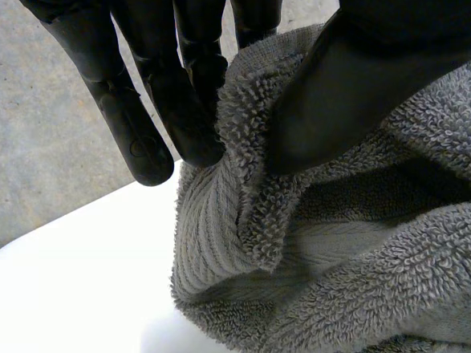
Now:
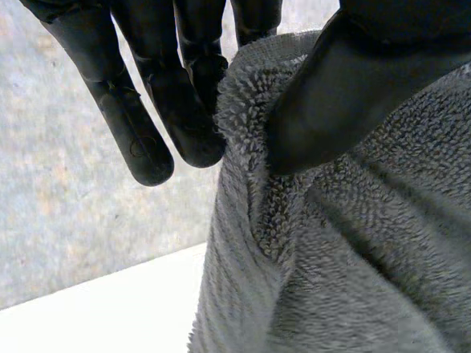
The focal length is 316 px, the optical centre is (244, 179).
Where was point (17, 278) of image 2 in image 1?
[82, 181]
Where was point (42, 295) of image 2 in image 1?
[107, 193]
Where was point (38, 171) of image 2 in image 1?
[71, 80]
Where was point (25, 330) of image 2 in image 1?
[101, 216]
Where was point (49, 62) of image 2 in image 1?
out of view
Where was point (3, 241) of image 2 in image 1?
[61, 149]
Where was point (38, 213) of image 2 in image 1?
[82, 121]
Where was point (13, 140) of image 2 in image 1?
[40, 52]
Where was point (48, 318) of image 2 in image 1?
[116, 206]
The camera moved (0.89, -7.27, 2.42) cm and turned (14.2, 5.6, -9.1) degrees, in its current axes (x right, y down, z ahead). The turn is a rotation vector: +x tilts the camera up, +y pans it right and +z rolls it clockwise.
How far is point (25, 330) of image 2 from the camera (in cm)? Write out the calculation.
In image 1: (101, 216)
Lens distortion: small
Corrected for the turn = (101, 216) rotated by (-14.2, -5.6, 9.1) degrees = (41, 274)
Shift in y = 274 - 330 = -56 px
Pixels from centre = 274 - 179 = 95 px
Depth = (focal length * move down - pixels from centre * move ahead) / shift = (316 * (-7.27) - 95 * 2.42) / (-56) = (-2297.32 - 229.9) / (-56) = -2527.22 / (-56) = 45.1 cm
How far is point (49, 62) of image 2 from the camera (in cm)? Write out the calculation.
In image 1: out of view, so can't triangulate
Depth ≈ 51.1 cm
